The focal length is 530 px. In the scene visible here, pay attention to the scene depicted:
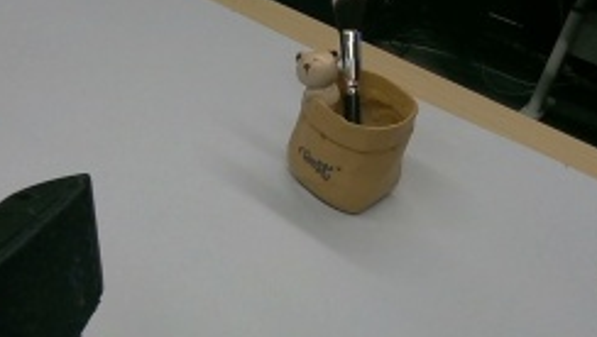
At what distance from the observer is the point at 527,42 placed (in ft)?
6.662

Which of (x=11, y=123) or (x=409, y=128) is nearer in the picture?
(x=409, y=128)

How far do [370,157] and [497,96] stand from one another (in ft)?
5.633

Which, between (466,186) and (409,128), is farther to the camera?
(466,186)

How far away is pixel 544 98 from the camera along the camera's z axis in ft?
5.571

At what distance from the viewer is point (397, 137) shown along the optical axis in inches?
13.52

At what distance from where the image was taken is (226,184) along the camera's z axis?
38.8cm

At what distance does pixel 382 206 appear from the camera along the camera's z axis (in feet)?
1.278

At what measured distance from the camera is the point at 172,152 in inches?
16.10

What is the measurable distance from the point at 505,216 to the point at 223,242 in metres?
0.209

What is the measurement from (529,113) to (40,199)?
1845 mm

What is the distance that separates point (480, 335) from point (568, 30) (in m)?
1.477

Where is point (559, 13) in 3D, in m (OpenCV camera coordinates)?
(0.941, -0.561, 1.881)

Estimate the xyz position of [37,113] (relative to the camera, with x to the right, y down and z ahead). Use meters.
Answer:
(-0.208, -0.044, 0.429)

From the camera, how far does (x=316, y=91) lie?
34.8 cm

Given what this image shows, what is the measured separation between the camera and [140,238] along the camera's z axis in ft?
1.116

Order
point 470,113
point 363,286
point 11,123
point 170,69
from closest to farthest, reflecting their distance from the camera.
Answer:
1. point 363,286
2. point 11,123
3. point 170,69
4. point 470,113

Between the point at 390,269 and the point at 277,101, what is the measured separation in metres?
0.204

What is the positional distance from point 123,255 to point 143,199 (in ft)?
0.165

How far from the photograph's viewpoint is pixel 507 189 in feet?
1.377

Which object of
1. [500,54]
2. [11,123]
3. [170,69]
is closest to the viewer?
[11,123]

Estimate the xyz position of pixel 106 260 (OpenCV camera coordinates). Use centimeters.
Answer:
(-11.6, 5.5, 32.4)

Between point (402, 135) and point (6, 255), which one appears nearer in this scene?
point (6, 255)
